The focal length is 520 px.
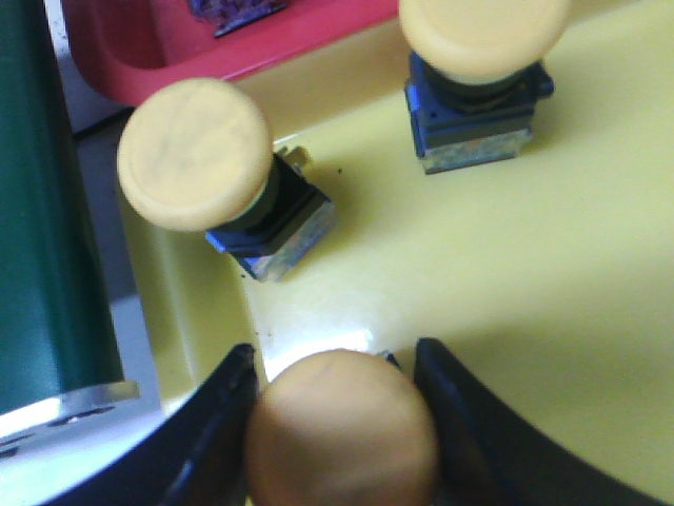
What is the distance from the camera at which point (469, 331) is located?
0.17 metres

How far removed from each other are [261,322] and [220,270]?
0.078 feet

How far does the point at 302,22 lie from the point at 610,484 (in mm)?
160

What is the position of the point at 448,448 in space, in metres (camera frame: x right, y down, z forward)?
(0.019, 0.035, 0.089)

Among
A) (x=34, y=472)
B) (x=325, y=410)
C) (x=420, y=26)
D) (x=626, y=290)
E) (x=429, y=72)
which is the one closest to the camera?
(x=325, y=410)

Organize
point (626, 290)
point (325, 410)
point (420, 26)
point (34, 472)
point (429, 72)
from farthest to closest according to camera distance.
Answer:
point (34, 472)
point (626, 290)
point (429, 72)
point (420, 26)
point (325, 410)

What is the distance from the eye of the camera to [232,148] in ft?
0.39

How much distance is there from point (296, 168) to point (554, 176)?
0.301 feet

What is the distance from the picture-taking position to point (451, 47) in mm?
116

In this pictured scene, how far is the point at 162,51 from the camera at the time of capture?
21.9 centimetres

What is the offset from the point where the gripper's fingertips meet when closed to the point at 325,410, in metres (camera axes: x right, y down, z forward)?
(-0.004, -0.002, -0.024)

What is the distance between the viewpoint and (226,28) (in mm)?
212

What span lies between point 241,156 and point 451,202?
3.67 inches

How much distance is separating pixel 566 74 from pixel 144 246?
0.525ft

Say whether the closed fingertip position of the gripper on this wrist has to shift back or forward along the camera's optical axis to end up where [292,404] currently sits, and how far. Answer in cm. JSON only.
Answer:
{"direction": "back", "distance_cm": 2.3}

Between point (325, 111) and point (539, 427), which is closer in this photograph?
point (539, 427)

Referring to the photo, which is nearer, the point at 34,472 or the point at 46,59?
the point at 46,59

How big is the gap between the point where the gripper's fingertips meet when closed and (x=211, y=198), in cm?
5.1

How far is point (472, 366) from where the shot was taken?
0.565 ft

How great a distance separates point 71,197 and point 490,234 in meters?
0.13

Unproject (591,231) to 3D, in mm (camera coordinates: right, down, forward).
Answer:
(87, -3, 176)

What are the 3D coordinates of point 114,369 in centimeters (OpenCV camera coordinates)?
(-5.5, 3.2, 13.1)

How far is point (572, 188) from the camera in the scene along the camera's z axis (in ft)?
0.59

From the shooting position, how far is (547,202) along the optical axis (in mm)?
181

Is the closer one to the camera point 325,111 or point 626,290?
point 626,290

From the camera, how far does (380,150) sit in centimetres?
19.5

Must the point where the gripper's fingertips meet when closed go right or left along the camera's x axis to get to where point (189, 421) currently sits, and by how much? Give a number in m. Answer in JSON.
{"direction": "left", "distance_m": 0.026}
